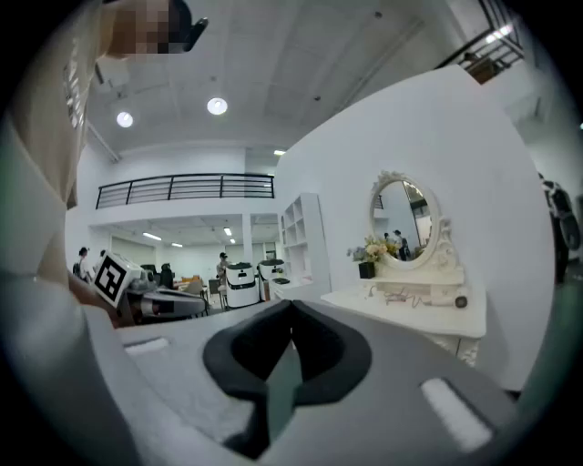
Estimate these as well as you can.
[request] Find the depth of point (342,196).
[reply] 143 cm
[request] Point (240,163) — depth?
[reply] 419 cm
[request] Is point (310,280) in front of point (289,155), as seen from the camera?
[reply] yes
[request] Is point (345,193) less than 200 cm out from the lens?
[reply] yes
